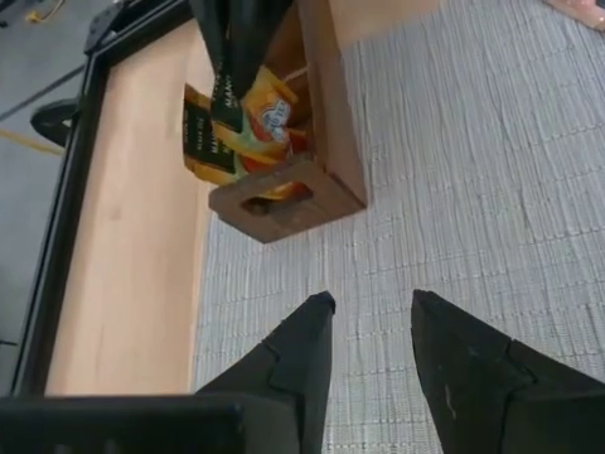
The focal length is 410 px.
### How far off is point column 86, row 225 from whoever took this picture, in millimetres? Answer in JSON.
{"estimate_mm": 410}

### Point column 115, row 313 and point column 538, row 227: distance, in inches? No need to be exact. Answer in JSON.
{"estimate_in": 12}

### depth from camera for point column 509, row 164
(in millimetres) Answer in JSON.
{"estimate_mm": 214}

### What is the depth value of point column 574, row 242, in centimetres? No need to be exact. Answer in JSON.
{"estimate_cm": 18}

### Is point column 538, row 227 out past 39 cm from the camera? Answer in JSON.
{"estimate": false}

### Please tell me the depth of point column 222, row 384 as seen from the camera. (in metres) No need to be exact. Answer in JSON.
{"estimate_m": 0.06}

